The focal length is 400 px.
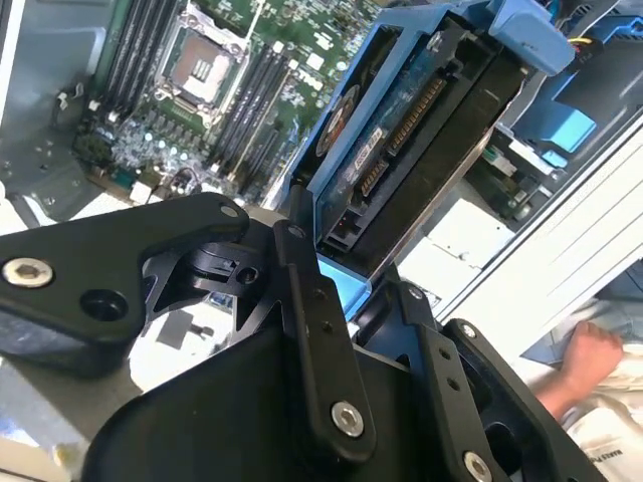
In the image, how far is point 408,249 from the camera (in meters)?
0.349

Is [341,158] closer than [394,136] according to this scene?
No

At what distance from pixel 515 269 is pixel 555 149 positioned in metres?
0.284

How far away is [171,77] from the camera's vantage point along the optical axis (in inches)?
16.08

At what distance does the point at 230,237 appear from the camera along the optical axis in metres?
0.101

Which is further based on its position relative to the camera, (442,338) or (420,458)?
(442,338)

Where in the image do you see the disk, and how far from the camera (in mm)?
(412, 130), 117 mm

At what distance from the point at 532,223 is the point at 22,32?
40.2 cm

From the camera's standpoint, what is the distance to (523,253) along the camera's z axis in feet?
1.771

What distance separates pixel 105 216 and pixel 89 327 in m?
0.029

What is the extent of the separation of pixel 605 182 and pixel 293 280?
0.539 m

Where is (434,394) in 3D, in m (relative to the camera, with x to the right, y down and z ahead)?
(0.023, 0.031, 0.080)

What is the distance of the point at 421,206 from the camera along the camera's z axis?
4.86 inches

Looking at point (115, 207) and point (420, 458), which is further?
point (115, 207)

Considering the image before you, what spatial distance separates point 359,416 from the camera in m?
0.066

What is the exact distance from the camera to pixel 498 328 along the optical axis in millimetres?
608

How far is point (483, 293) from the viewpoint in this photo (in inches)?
22.64

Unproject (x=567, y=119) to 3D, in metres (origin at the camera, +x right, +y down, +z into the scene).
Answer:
(0.186, -0.091, 0.296)
